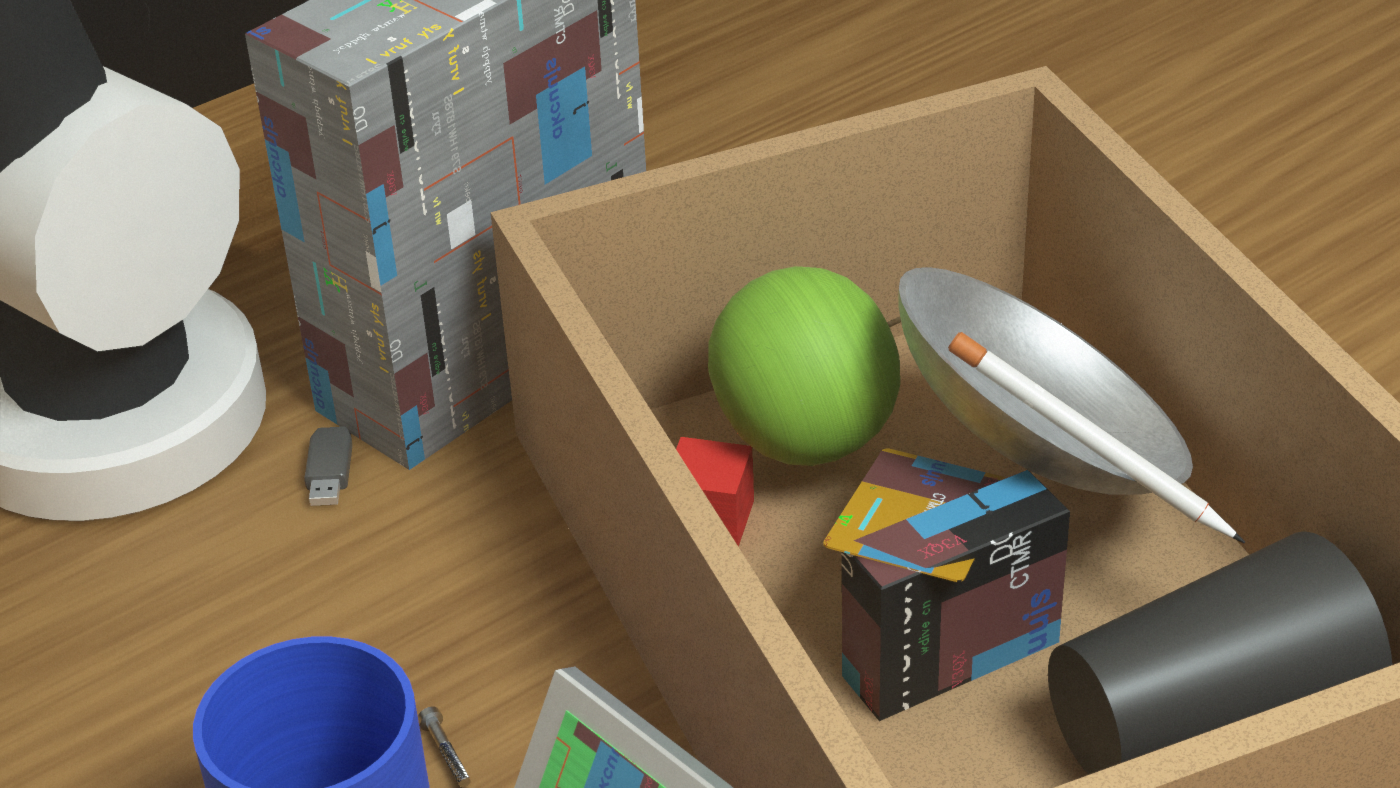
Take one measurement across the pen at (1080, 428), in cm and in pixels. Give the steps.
Real span ≈ 13.1 cm
Endpoints: (953, 339), (1244, 542)
Span in pixels = sqrt((1244 - 953)^2 + (542 - 339)^2) = 355 px
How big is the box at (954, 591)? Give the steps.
Real span ≈ 9.3 cm
Endpoints: (842, 641), (1067, 542)
Span in pixels = sqrt((1067 - 842)^2 + (641 - 542)^2) = 246 px
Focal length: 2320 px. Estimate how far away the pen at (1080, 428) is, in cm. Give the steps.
Depth = focal length * real span / span in pixels = 2320 * 13.1 / 355 = 85.6 cm
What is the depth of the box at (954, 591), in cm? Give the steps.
Depth = focal length * real span / span in pixels = 2320 * 9.3 / 246 = 87.7 cm
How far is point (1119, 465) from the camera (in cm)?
86.4
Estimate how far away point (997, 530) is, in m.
0.863
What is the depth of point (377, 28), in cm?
92.4
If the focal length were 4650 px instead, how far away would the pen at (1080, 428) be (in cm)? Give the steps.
Depth = focal length * real span / span in pixels = 4650 * 13.1 / 355 = 171.6 cm
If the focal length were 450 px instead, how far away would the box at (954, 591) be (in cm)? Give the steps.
Depth = focal length * real span / span in pixels = 450 * 9.3 / 246 = 17.0 cm
